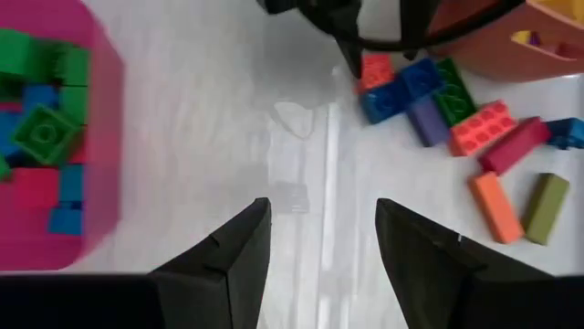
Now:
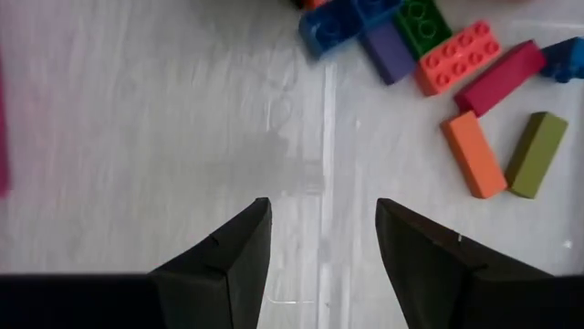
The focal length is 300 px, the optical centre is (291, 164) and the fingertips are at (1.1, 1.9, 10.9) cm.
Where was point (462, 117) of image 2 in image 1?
[485, 175]
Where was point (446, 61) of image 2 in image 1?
[472, 131]
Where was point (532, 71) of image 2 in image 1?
[539, 141]
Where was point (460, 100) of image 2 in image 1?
[483, 162]
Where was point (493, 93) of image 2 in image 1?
[509, 157]
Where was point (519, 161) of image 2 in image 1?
[532, 213]
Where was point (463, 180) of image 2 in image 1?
[486, 227]
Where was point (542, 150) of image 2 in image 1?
[551, 205]
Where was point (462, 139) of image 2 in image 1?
[485, 193]
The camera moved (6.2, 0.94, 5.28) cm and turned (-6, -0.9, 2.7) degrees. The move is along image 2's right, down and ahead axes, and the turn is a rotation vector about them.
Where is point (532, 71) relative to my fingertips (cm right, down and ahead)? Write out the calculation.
Same point in image 1: (539, 141)
Lens distortion: small
Without the rotation = (539, 141) rotated by (6, 0.9, -2.7) degrees = (549, 96)
Parallax in y = 96 - 71 = 25 px
Pixels from centre = 96 - 164 = -68 px
Depth = (focal length * move down - pixels from centre * move ahead) / parallax = (300 * 0.94 - (-68) * 5.28) / 25 = (282 - (-359.04)) / 25 = 641.04 / 25 = 25.6 cm
Right of the camera: about 20.9 cm
Down from the camera: about -8.1 cm
Offset = (right, down, depth) - fingertips = (20.9, -8.1, 25.6) - (1.1, 1.9, 10.9) = (19.8, -10.0, 14.7) cm
Would closing now pinch that exact spot? no
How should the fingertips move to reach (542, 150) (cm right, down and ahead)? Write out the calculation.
Same point in image 1: (551, 205)
Lens distortion: small
Without the rotation = (551, 205) rotated by (6, 0.9, -2.7) degrees = (559, 161)
Parallax in x = 559 - 542 = 17 px
Pixels from centre = 559 - 291 = 268 px
Depth = (focal length * move right - pixels from centre * move ahead) / parallax = (300 * 6.2 - 268 * 5.28) / 17 = (1860 - 1415.04) / 17 = 444.96 / 17 = 26.2 cm
Right of the camera: about 22.4 cm
Down from the camera: about -1.3 cm
Offset = (right, down, depth) - fingertips = (22.4, -1.3, 26.2) - (1.1, 1.9, 10.9) = (21.3, -3.2, 15.3) cm
Would closing now pinch that exact spot? no
